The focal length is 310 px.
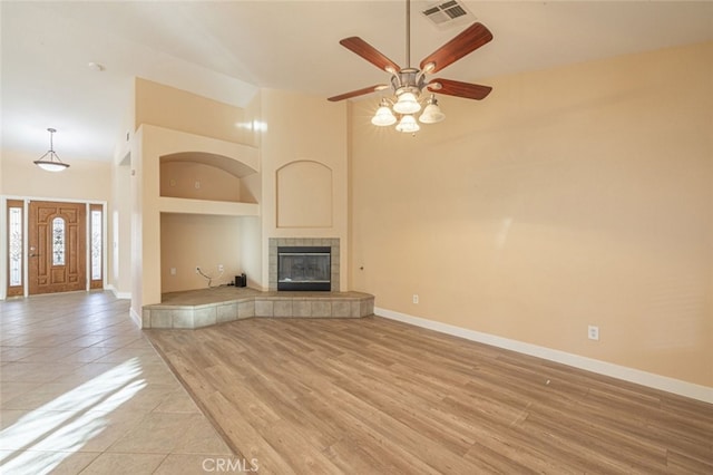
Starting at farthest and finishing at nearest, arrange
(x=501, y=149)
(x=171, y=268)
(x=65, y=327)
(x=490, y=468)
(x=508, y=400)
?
(x=171, y=268) > (x=65, y=327) > (x=501, y=149) > (x=508, y=400) > (x=490, y=468)

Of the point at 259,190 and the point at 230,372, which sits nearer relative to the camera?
the point at 230,372

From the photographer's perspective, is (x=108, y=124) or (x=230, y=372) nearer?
(x=230, y=372)

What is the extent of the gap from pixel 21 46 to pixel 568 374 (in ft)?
22.9

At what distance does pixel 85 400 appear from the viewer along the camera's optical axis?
2.52m

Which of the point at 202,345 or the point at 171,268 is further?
the point at 171,268

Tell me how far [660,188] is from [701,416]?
1.86 meters

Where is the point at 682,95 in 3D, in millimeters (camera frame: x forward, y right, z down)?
(2689, 2859, -1246)

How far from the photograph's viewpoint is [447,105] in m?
4.12

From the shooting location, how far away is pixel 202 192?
18.6 feet

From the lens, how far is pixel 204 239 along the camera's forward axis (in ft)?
19.0

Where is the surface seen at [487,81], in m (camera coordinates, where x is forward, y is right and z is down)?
(3.77, 1.61, -1.91)

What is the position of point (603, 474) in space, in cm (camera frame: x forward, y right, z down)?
(178, 143, 137)

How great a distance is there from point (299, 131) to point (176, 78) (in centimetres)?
193

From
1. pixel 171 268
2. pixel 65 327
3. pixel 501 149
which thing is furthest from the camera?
pixel 171 268

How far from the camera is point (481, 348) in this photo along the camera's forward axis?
3639 mm

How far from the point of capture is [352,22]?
3012 mm

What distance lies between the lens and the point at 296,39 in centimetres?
339

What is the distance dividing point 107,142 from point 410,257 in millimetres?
6906

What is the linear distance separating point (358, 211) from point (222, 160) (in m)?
2.48

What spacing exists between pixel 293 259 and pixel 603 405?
431 cm

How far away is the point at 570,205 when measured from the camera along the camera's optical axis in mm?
3205

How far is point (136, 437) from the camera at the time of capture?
2070mm
